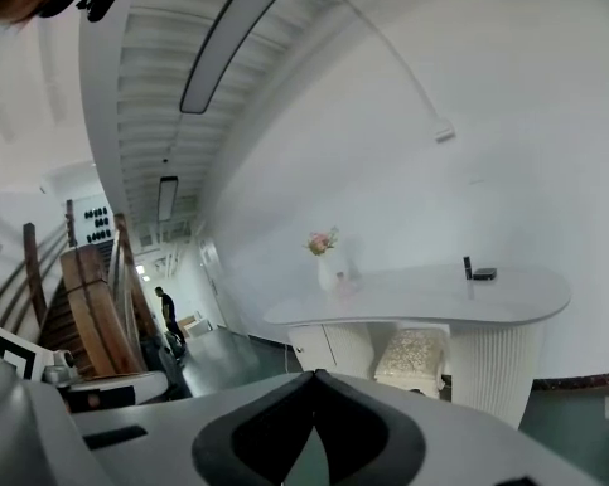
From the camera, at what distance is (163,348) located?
1566 millimetres

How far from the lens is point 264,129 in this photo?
1513 mm

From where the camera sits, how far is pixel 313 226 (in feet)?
4.305

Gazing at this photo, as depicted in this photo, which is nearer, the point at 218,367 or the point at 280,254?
the point at 280,254

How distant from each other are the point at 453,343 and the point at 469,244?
1.563ft

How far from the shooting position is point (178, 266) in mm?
4149

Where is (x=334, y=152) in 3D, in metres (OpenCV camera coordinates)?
(0.171, -0.536, 1.089)

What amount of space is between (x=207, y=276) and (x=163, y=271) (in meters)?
1.694

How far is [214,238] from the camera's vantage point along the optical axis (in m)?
2.747

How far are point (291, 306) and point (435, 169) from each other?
922 millimetres

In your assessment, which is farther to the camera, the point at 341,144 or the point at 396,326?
the point at 341,144

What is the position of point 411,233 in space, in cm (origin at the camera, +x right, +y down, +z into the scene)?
(51.9, -5.9, 85.2)

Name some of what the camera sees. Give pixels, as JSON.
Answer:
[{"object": "container", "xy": [347, 276]}]

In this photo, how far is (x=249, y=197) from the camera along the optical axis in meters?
1.845

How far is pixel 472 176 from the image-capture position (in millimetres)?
618

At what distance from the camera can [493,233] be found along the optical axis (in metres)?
0.581

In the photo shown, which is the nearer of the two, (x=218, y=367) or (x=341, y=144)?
(x=341, y=144)

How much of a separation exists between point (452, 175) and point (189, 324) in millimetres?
5265
